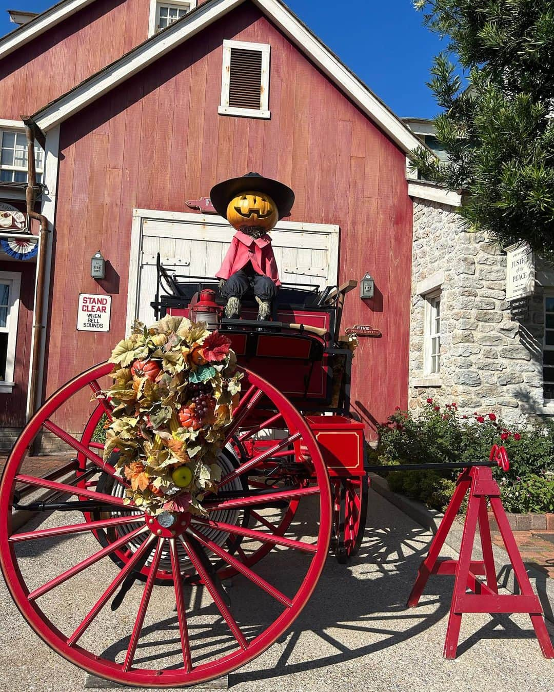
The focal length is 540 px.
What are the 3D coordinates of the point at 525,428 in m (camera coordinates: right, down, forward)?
(2.83, 0.95, 6.18)

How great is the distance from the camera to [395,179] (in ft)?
26.9

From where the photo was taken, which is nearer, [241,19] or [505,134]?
[505,134]

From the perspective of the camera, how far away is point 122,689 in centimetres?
221

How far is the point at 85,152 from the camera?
7758 mm

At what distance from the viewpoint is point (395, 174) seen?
8203mm

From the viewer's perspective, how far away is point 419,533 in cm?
450

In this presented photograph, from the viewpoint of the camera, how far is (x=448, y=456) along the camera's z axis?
540 cm

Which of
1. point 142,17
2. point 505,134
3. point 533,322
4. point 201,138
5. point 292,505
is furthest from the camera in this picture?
point 142,17

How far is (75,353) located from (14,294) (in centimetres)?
179

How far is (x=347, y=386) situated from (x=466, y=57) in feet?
11.3

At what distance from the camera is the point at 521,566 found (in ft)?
8.79

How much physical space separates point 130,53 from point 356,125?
3.44 metres

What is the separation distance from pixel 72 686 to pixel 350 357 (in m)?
2.47

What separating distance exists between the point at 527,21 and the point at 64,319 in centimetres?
632

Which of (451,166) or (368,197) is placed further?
(368,197)

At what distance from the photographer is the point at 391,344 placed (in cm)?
796

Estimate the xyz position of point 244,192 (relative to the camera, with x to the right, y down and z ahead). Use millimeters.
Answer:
(-240, -1149, 4047)

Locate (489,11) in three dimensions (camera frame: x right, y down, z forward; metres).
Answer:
(1.83, -2.89, 4.66)

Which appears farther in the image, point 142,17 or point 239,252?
point 142,17

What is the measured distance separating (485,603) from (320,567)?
1.03 metres

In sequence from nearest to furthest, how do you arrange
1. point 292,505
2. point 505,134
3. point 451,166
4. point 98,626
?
1. point 98,626
2. point 292,505
3. point 505,134
4. point 451,166

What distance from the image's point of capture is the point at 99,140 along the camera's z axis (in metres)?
7.79
